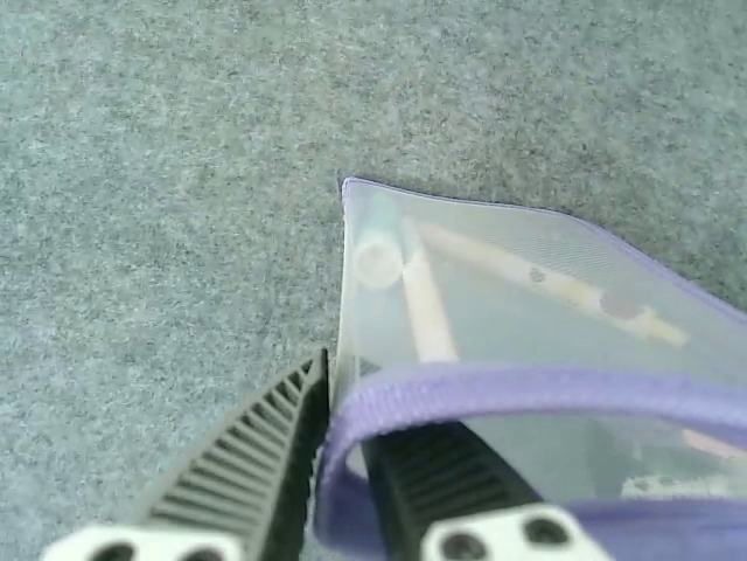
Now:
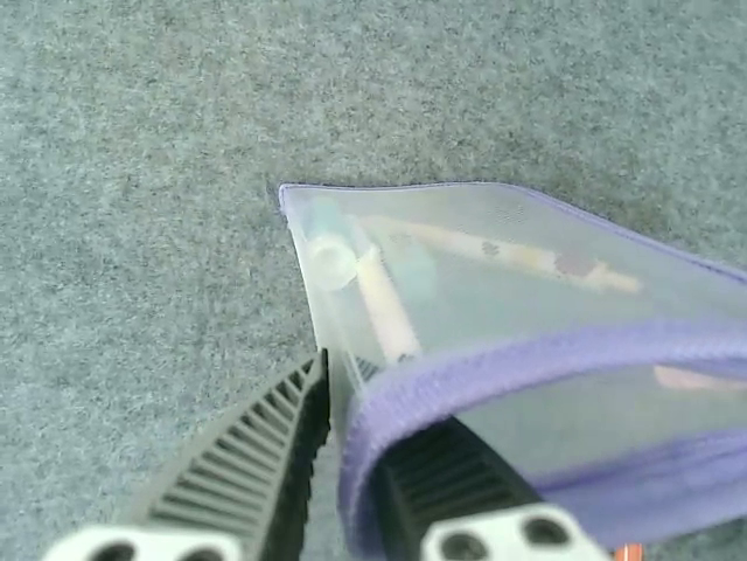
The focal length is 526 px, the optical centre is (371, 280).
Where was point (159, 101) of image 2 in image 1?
[239, 93]
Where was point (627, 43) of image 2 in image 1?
[709, 62]
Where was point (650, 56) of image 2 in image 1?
[732, 77]
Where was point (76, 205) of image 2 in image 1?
[154, 189]
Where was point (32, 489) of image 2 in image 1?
[94, 460]
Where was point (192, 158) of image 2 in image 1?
[267, 151]
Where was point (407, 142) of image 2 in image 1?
[479, 148]
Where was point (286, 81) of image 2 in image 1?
[363, 80]
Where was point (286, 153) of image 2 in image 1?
[359, 152]
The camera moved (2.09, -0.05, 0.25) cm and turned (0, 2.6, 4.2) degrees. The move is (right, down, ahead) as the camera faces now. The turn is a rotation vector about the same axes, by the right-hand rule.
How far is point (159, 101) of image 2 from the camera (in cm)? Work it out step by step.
In image 1: (239, 93)
Lens distortion: small
Without the rotation = (239, 93) rotated by (0, -2.6, -4.2) degrees = (200, 102)
Disparity in x = 200 - 159 = 41 px
Pixels from centre = 200 - 371 = -171 px
Depth = (focal length * move right - pixels from centre * move ahead) / disparity = (526 * 2.09 - (-171) * 0.25) / 41 = (1099.34 - (-42.75)) / 41 = 1142.09 / 41 = 27.9 cm
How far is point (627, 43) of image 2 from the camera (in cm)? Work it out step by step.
In image 1: (709, 62)
Lens distortion: small
Without the rotation = (709, 62) rotated by (0, -2.6, -4.2) degrees = (660, 45)
Disparity in x = 660 - 627 = 33 px
Pixels from centre = 660 - 371 = 289 px
Depth = (focal length * move right - pixels from centre * move ahead) / disparity = (526 * 2.09 - 289 * 0.25) / 33 = (1099.34 - 72.25) / 33 = 1027.09 / 33 = 31.1 cm
